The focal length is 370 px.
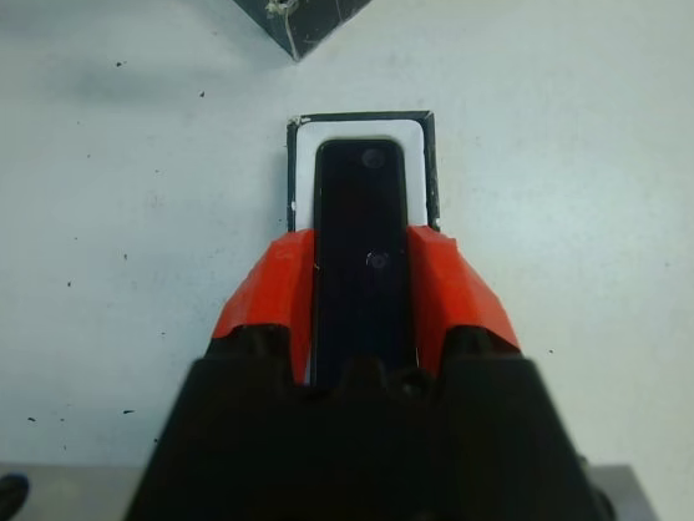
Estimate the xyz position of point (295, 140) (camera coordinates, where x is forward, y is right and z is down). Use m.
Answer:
(0.121, -0.016, -0.038)

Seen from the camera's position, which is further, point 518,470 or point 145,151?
point 145,151

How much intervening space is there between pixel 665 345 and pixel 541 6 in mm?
139

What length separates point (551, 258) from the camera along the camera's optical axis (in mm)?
132

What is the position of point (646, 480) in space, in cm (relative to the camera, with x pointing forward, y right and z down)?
(11.8, 10.1, 7.4)

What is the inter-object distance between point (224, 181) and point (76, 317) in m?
0.07

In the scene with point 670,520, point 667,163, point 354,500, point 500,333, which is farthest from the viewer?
point 667,163

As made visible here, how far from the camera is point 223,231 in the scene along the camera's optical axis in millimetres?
139

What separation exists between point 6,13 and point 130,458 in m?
0.19

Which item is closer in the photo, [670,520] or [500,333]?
[500,333]

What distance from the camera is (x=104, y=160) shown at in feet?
0.48

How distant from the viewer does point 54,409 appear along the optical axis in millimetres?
131

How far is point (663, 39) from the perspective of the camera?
14.5 cm

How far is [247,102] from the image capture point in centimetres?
14.7

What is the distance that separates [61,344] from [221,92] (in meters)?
0.11

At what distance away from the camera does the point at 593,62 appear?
0.14 metres

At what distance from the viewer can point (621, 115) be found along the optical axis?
14.0 centimetres

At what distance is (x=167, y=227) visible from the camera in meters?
0.14

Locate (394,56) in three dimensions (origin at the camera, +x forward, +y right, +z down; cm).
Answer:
(14.8, 1.9, -8.0)

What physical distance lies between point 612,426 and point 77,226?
20.4 centimetres

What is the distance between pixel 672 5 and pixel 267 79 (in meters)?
0.17

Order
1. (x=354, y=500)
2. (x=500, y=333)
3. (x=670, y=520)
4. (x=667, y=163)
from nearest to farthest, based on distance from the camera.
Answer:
(x=354, y=500) < (x=500, y=333) < (x=670, y=520) < (x=667, y=163)
